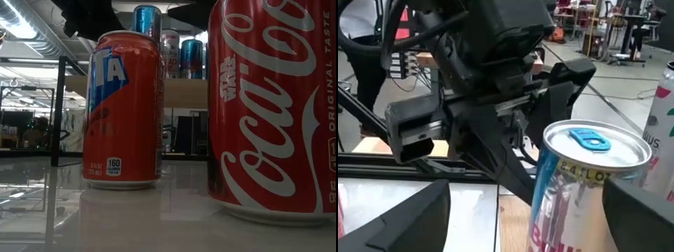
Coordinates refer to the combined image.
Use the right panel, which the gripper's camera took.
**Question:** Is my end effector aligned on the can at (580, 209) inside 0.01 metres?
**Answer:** no

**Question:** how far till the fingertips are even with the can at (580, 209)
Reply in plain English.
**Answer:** In the pointing direction, the distance still to close between the jaws and the can at (580, 209) is 0.015 metres.

